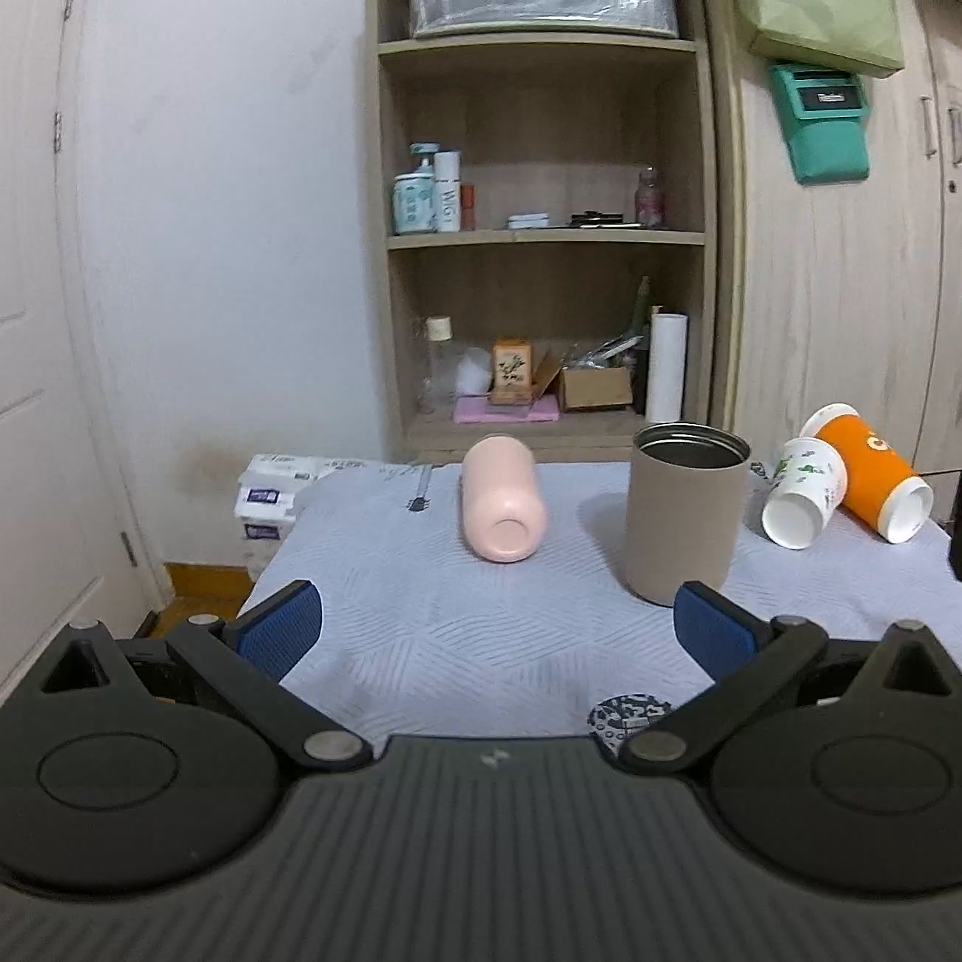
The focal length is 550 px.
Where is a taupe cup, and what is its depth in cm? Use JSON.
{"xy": [688, 472], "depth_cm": 29.7}
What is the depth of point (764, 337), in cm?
70.5
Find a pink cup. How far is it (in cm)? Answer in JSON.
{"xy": [503, 512], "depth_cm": 37.6}
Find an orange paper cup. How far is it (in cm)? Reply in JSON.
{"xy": [885, 492], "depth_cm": 37.8}
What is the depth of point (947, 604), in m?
0.301
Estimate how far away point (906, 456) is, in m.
0.759
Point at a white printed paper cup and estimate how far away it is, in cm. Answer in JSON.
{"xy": [807, 492], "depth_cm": 37.3}
